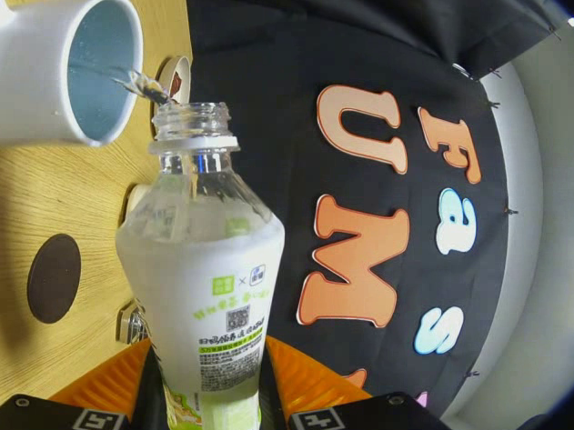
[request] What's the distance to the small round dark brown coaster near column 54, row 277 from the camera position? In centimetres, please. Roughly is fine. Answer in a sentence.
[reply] The scene depth at the small round dark brown coaster near column 54, row 277 is 21 cm.
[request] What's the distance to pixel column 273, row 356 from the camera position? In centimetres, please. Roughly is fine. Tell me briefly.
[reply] The scene depth at pixel column 273, row 356 is 12 cm.
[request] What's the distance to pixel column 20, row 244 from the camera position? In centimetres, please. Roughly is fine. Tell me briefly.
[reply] The scene depth at pixel column 20, row 244 is 16 cm.
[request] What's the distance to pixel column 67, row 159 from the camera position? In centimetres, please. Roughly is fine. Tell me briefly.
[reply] The scene depth at pixel column 67, row 159 is 22 cm.
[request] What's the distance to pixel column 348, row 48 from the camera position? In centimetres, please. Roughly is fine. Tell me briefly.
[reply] The scene depth at pixel column 348, row 48 is 95 cm.
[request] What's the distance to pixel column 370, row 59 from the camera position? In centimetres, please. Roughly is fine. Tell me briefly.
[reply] The scene depth at pixel column 370, row 59 is 96 cm.
